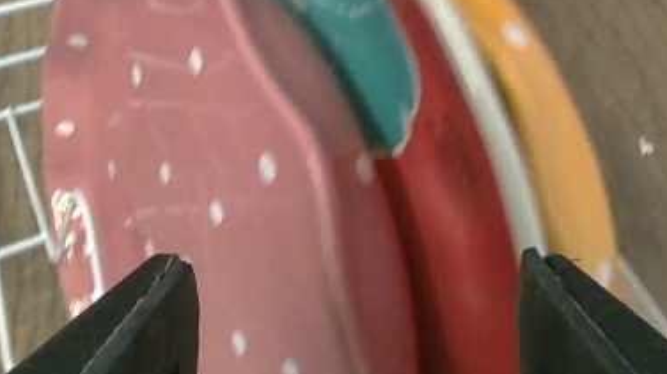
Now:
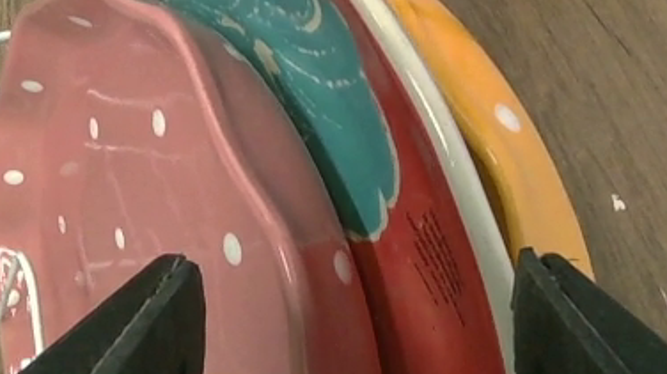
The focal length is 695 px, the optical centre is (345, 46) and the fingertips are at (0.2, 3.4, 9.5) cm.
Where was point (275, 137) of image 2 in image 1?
[304, 64]
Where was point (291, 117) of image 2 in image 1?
[318, 48]
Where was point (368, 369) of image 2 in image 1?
[394, 262]
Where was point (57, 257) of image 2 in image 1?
[108, 201]
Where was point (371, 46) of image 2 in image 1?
out of view
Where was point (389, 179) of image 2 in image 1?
[410, 92]
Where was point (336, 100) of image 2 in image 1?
[359, 26]
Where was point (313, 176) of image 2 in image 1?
[341, 95]
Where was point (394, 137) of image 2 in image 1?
[413, 52]
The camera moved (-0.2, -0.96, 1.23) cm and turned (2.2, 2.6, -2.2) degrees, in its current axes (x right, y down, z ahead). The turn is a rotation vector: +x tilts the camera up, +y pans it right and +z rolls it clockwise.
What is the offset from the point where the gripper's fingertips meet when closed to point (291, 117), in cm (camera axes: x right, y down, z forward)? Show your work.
Same point in image 1: (318, 48)
Lens distortion: small
Corrected for the turn = (318, 48) rotated by (-2.2, -2.6, 2.2) degrees = (286, 73)
Shift in y = 73 - 117 = -44 px
Pixels from centre = 73 - 46 = 27 px
Depth = (focal length * move down - pixels from centre * move ahead) / shift = (695 * (-0.96) - 27 * 1.23) / (-44) = (-667.2 - 33.21) / (-44) = -700.41 / (-44) = 15.9 cm
Right of the camera = (x - centre x) * depth / focal length = (291 - 345) * 15.9 / 695 = -1.2 cm
Down from the camera = (y - centre y) * depth / focal length = (117 - 46) * 15.9 / 695 = 1.6 cm
From the fingertips = (right, down, depth) - fingertips = (-1.2, 1.6, 15.9) - (0.2, 3.4, 9.5) = (-1.4, -1.8, 6.4) cm
Is that point where the fingertips would close? no
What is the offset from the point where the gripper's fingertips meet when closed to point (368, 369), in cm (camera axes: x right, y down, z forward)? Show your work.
Same point in image 1: (394, 262)
Lens distortion: small
Corrected for the turn = (394, 262) rotated by (-2.2, -2.6, 2.2) degrees = (354, 292)
Shift in y = 292 - 369 = -77 px
Pixels from centre = 292 - 46 = 246 px
Depth = (focal length * move down - pixels from centre * move ahead) / shift = (695 * (-0.96) - 246 * 1.23) / (-77) = (-667.2 - 302.58) / (-77) = -969.78 / (-77) = 12.6 cm
Right of the camera = (x - centre x) * depth / focal length = (368 - 345) * 12.6 / 695 = 0.4 cm
Down from the camera = (y - centre y) * depth / focal length = (369 - 46) * 12.6 / 695 = 5.9 cm
From the fingertips = (right, down, depth) - fingertips = (0.4, 5.9, 12.6) - (0.2, 3.4, 9.5) = (0.2, 2.5, 3.1) cm
Is that point where the fingertips would close? no
